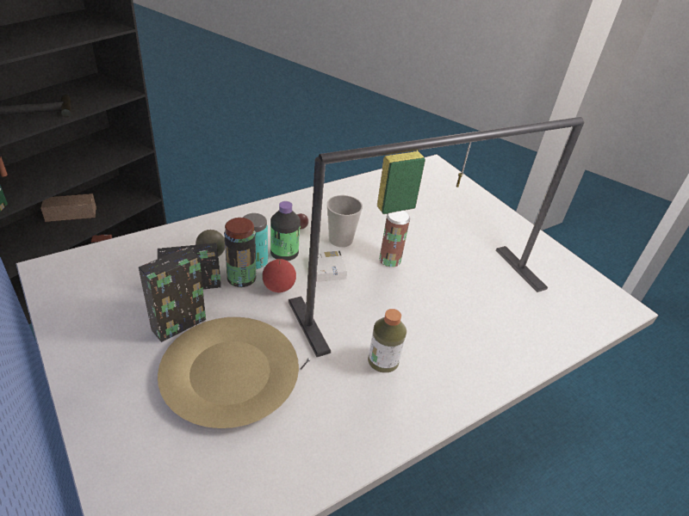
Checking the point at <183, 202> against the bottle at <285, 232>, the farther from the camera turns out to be the point at <183, 202>.
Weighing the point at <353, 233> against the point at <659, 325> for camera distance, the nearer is the point at <353, 233>.
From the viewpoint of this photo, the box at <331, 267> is 1201 millimetres away.
